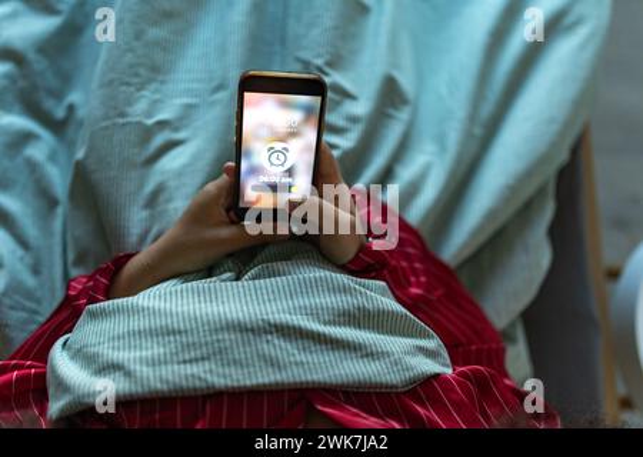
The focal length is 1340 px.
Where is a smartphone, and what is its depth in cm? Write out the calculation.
Location: (277, 137)
Endpoints: (262, 212), (289, 73)
Span in pixels = sqrt((289 - 262)^2 + (212 - 73)^2) = 142 px
Physical span ≈ 13.0 cm
Depth = focal length * physical span / span in pixels = 1340 * 13.0 / 142 = 122.7 cm
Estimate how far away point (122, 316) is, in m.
1.202
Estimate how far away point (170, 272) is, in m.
1.288
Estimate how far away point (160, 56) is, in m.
1.480
